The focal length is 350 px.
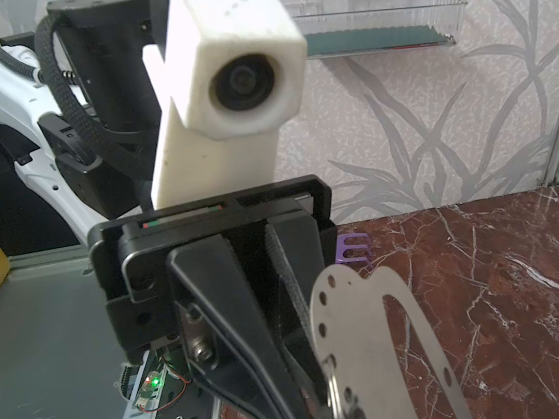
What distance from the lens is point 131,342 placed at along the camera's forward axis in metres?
0.151

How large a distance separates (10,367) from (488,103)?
94.6cm

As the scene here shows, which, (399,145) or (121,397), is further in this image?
(399,145)

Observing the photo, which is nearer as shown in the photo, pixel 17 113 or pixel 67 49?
pixel 67 49

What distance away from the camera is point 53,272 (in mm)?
797

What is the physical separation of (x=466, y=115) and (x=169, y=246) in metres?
0.720

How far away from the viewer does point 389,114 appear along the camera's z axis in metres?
0.682

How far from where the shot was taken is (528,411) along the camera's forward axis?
376mm

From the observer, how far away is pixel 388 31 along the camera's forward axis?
1.754 ft

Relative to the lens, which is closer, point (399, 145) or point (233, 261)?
point (233, 261)

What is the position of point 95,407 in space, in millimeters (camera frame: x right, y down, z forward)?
(-248, 258, 525)

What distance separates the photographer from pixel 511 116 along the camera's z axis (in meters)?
0.676

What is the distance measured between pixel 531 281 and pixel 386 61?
1.445ft

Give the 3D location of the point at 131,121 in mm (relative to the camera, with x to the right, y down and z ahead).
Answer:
(-72, -41, 193)

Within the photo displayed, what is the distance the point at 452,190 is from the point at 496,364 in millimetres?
430

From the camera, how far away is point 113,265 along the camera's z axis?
0.465ft

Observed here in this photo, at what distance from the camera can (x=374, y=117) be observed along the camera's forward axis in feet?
2.247

